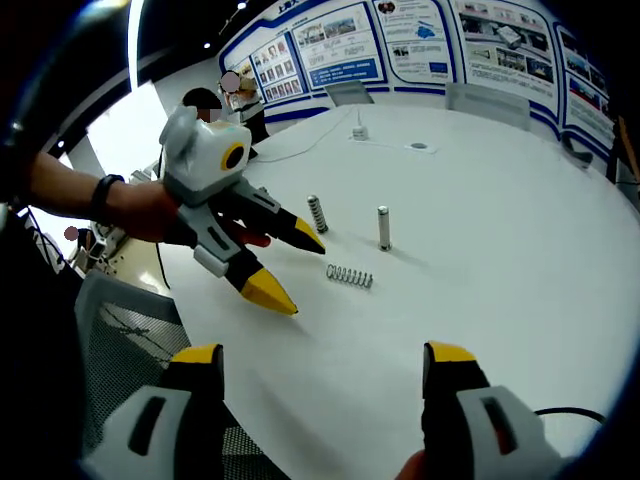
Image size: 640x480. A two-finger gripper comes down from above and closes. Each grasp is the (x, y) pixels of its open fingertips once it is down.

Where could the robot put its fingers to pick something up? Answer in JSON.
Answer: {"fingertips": [[308, 216], [328, 215]]}

